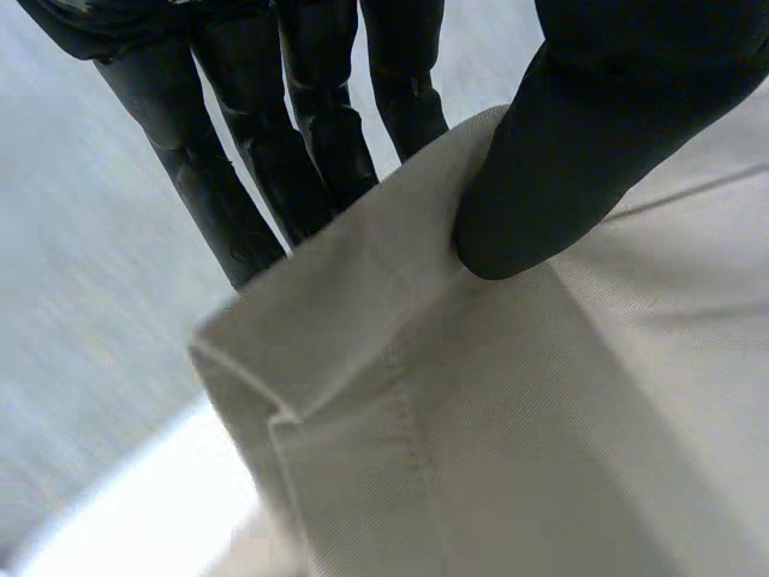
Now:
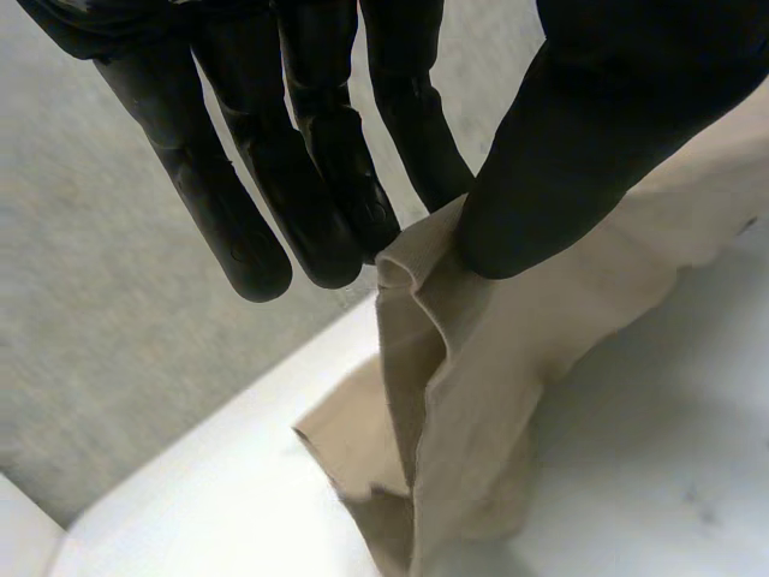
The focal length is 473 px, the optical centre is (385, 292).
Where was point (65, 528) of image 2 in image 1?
[6, 572]
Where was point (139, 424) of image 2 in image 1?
[96, 439]
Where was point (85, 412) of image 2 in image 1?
[26, 429]
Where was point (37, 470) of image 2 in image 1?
out of view
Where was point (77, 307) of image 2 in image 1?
[7, 301]
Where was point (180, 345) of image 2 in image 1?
[141, 342]
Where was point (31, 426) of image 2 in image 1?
out of view
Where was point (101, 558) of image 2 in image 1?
out of view
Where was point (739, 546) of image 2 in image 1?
out of view
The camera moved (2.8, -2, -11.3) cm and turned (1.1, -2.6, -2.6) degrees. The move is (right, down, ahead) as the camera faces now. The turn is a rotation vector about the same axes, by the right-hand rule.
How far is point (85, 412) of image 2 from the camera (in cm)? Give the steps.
Same point in image 1: (26, 429)
Lens distortion: small
Without the rotation = (26, 429) rotated by (-1.1, 2.6, 2.6) degrees = (51, 419)
Disparity in x = 51 - 85 = -34 px
Pixels from centre = 51 - 385 = -334 px
Depth = (focal length × move right - pixels from centre × move ahead) / disparity = (473 × 2.8 - (-334) × (-11.3)) / (-34) = (1324.4 - 3774.2) / (-34) = -2449.8 / (-34) = 72.1 cm
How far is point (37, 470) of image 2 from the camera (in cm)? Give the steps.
Same point in image 1: out of view, so can't triangulate
Depth by eye ≈ 70.8 cm
